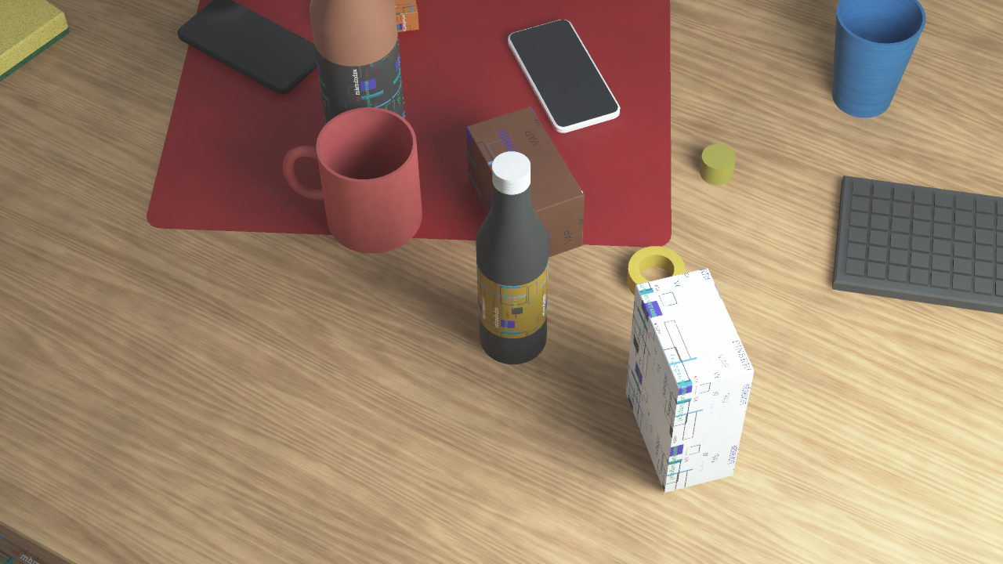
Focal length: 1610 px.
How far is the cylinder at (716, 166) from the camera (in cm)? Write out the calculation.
True size ≈ 3.9 cm
Opposite edges: (714, 184), (720, 144)
Size in pixels = √((720 − 714)² + (184 − 144)²) = 40 px
Depth = focal length × true size ÷ size in pixels = 1610 × 3.9 ÷ 40 = 157.0 cm
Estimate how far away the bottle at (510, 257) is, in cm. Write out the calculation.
True size ≈ 5.8 cm
Opposite edges: (476, 257), (548, 257)
Size in pixels = 548 − 476 = 72 px
Depth = focal length × true size ÷ size in pixels = 1610 × 5.8 ÷ 72 = 129.7 cm
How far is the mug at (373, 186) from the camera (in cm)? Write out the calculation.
True size ≈ 13.1 cm
Opposite edges: (326, 124), (411, 237)
Size in pixels = √((411 − 326)² + (237 − 124)²) = 141 px
Depth = focal length × true size ÷ size in pixels = 1610 × 13.1 ÷ 141 = 149.6 cm
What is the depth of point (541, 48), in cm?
164.5
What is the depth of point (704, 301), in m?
1.264
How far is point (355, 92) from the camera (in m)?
1.461
